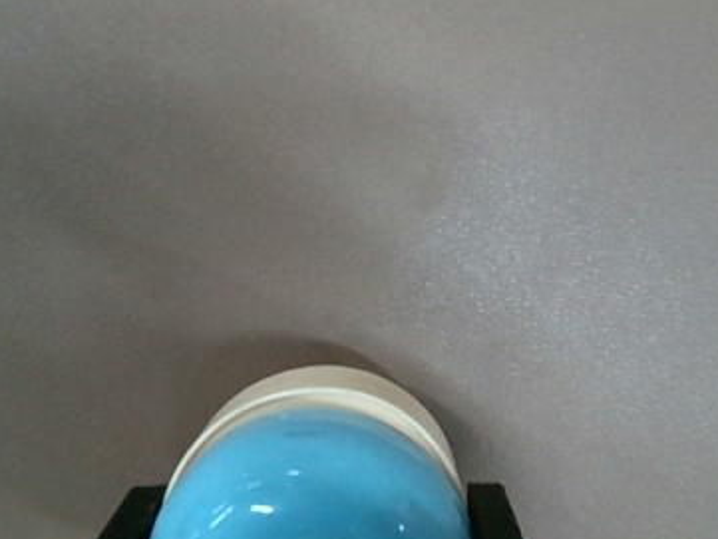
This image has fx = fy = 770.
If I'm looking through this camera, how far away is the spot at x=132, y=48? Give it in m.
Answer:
Approximately 0.153 meters.
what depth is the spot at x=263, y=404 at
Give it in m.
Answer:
The depth is 0.143 meters.
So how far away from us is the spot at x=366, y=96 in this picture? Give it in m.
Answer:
About 0.156 meters from the camera.
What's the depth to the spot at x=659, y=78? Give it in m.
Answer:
I'd say 0.159 meters.
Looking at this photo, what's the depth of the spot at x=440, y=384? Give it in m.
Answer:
Estimated at 0.165 meters.
